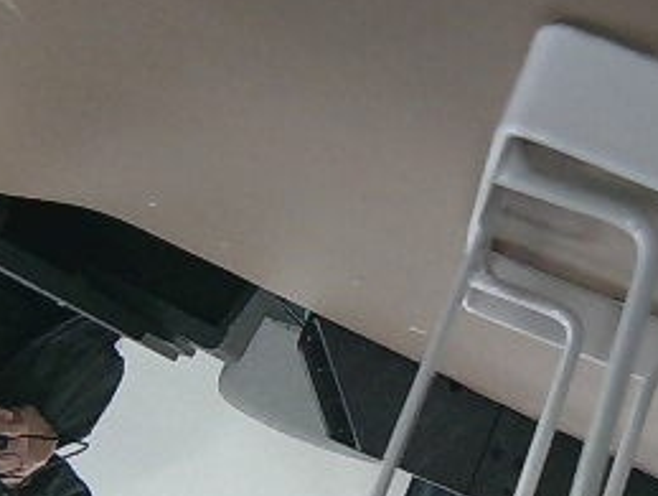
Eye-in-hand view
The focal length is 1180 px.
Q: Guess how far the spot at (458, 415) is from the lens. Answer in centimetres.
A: Approx. 54 cm.
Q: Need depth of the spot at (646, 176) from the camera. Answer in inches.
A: Approx. 5 in.
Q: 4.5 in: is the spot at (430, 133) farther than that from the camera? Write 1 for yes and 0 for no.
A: 1
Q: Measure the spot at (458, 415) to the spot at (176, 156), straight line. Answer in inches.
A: Approx. 11 in.
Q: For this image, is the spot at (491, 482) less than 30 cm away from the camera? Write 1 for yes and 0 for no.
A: 0
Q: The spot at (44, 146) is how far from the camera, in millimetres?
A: Approx. 375 mm.
